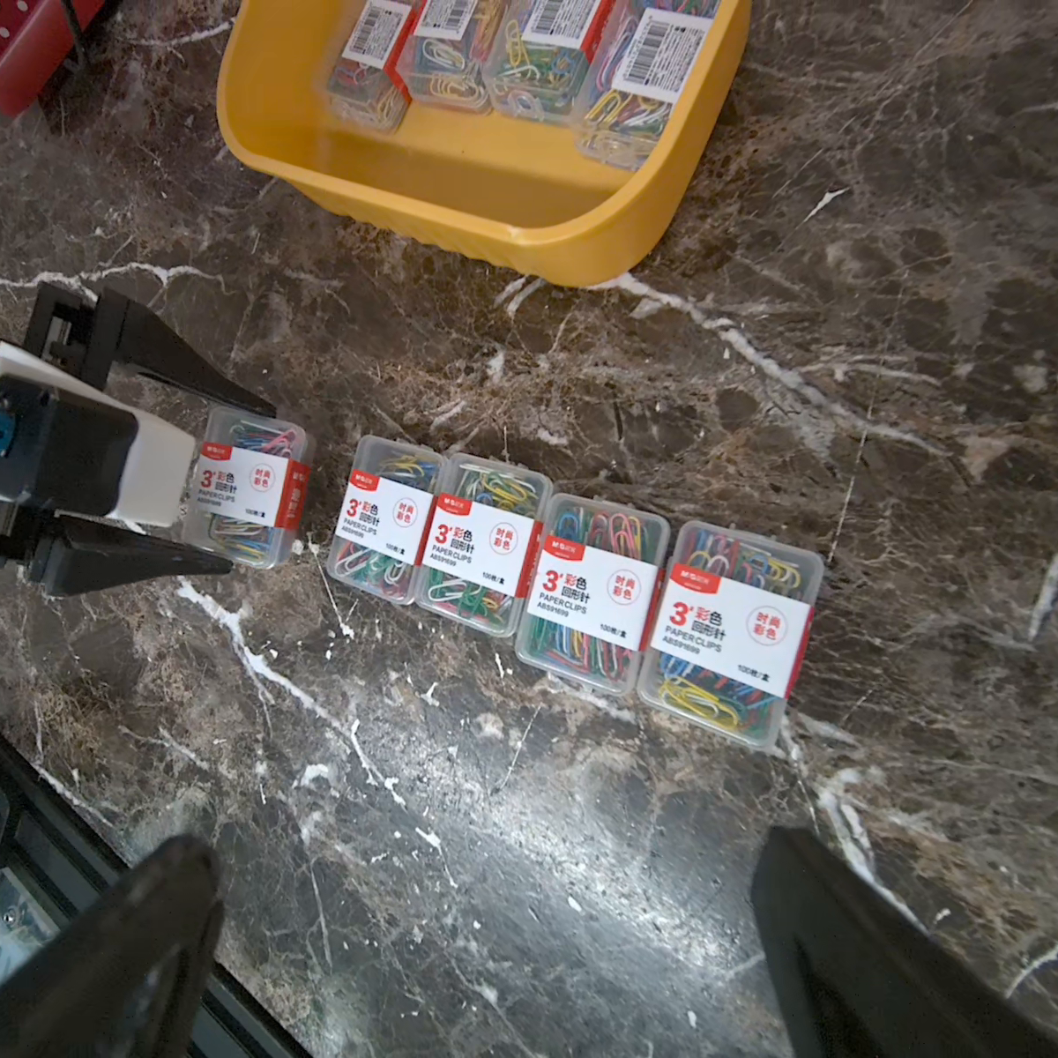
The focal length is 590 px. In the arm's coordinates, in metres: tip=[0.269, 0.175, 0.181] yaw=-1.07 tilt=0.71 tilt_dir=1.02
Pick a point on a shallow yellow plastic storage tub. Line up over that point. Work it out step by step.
Shallow yellow plastic storage tub: pixel (486, 185)
Spot straight below the gripper: (649, 709)
Gap right in the image ≈ -0.072 m
Gap up in the image ≈ 0.241 m
Image right, in the arm's axes = (cos(yaw), sin(yaw)) = (cos(-1.07), sin(-1.07)) = (0.480, -0.877)
Image up, in the arm's axes = (-sin(yaw), cos(yaw)) = (0.877, 0.480)
Move = gap right * image right + gap up * image up = -0.072 * (0.480, -0.877) + 0.241 * (0.877, 0.480) = (0.177, 0.179) m
Goal = tip + move = (0.269, 0.175) + (0.177, 0.179) = (0.446, 0.354) m
Length of the move = sqrt(0.177^2 + 0.179^2) = 0.252 m
Lined up before moving (within 0.02 m)? 0.252 >= 0.02, so no
